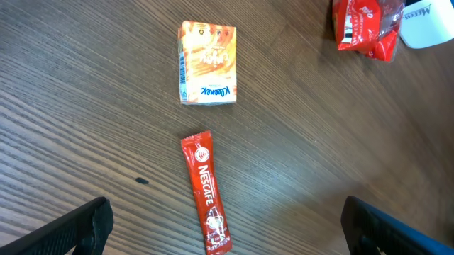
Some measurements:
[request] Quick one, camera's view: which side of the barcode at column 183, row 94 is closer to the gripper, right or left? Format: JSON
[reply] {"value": "right"}
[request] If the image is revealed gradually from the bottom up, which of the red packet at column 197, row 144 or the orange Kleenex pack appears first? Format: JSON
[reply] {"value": "the red packet"}
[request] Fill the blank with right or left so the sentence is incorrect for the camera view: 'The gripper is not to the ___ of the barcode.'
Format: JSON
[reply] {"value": "right"}
